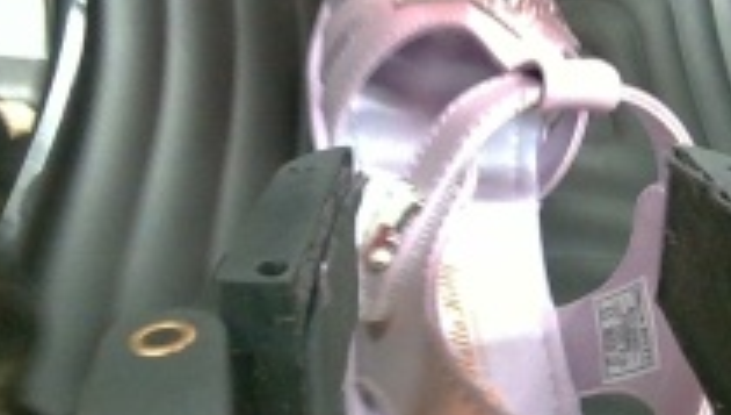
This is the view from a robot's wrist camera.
camera range to pixel column 151, row 74:
21.3 cm
point-to-point distance pixel column 99, row 169–pixel column 151, row 74:
3.3 cm
farther from lens, pixel column 422, row 277 or pixel column 193, row 259:
Pixel column 193, row 259
line length pixel column 269, row 85 to pixel column 638, row 50:
13.2 cm
pixel column 638, row 50 depth beyond pixel column 99, row 169:
6.2 cm
more distant of pixel column 269, row 85 / pixel column 729, row 346:
Pixel column 269, row 85
